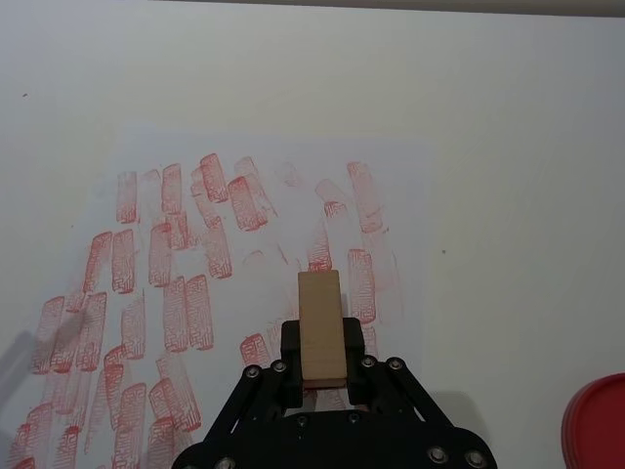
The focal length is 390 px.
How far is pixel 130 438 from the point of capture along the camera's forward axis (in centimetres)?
16.7

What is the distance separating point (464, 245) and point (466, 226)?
0.037 feet

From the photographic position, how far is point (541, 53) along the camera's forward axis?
24.3cm

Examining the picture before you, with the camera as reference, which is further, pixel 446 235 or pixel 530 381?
pixel 446 235

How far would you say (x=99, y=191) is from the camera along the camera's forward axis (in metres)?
0.24

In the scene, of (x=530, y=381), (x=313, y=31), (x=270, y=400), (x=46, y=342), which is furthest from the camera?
(x=313, y=31)

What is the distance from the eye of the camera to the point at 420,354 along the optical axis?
0.574ft

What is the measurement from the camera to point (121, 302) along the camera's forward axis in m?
0.20

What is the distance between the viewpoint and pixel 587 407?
150 mm

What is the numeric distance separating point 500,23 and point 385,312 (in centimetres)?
21.7

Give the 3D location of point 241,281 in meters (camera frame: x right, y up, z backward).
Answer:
(-0.037, -0.024, -0.199)

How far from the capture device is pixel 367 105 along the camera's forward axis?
0.24 meters

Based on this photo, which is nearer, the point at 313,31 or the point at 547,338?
the point at 547,338

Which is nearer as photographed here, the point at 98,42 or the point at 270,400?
the point at 270,400

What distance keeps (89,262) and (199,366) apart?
0.09 metres

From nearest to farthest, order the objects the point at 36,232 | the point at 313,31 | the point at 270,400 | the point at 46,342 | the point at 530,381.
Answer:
the point at 270,400 → the point at 530,381 → the point at 46,342 → the point at 36,232 → the point at 313,31

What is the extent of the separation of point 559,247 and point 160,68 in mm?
283

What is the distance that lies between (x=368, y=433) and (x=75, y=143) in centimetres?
25.8

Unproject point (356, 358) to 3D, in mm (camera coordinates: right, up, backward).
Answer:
(19, -52, -161)

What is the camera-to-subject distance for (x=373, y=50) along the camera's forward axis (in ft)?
0.87

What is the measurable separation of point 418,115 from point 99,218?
0.664 feet

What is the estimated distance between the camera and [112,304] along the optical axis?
0.20 meters

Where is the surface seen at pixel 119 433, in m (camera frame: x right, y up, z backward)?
(-0.085, -0.088, -0.168)
